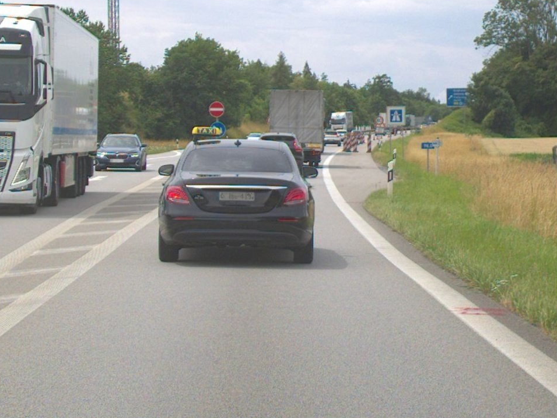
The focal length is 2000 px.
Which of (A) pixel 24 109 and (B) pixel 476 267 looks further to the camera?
(A) pixel 24 109

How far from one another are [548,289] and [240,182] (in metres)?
5.57

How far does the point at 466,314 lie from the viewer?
662 inches

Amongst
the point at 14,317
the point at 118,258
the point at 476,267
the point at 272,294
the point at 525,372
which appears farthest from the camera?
the point at 118,258

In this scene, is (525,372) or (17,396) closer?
(17,396)

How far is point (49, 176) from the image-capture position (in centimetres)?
3739

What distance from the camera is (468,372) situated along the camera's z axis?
12707 mm

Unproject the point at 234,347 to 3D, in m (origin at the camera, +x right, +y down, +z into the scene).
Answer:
(-0.30, 0.95, 13.90)

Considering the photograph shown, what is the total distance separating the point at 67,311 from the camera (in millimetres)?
16540

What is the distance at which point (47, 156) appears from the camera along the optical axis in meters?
37.4

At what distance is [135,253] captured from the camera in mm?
24477

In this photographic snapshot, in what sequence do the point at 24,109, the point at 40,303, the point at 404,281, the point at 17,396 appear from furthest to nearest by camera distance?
the point at 24,109
the point at 404,281
the point at 40,303
the point at 17,396

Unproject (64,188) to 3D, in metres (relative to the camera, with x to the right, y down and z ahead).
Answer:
(-4.14, -0.40, 38.57)

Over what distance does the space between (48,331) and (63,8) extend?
2500 centimetres

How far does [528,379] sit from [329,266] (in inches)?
401

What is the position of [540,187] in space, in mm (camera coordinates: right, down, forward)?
(5391, -453, 41168)

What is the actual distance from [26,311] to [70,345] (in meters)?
2.73

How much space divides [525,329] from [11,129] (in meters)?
23.1

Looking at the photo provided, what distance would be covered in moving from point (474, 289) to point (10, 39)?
1961 centimetres

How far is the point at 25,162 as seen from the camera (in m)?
37.3

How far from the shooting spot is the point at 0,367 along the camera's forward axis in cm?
1267

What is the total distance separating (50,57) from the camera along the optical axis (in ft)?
124
